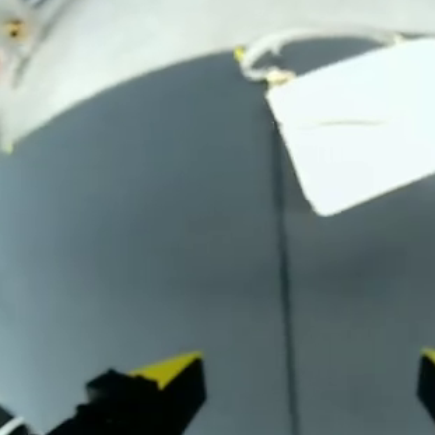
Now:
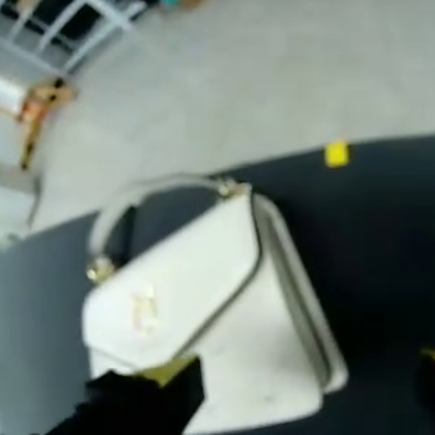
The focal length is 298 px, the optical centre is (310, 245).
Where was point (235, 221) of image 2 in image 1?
[433, 47]
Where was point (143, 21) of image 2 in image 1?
out of view
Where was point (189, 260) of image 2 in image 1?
[406, 60]
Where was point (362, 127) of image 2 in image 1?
hidden
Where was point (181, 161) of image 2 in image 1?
hidden
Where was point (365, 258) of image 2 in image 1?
out of view
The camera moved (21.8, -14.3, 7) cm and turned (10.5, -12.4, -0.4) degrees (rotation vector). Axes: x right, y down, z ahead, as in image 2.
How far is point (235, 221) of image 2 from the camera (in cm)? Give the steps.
Same point in image 1: (433, 47)
Lens distortion: too large to triangulate
Depth by eye: about 16.3 cm
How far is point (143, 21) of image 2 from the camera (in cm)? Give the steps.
Same point in image 1: out of view, so can't triangulate
Depth by eye: about 177.7 cm
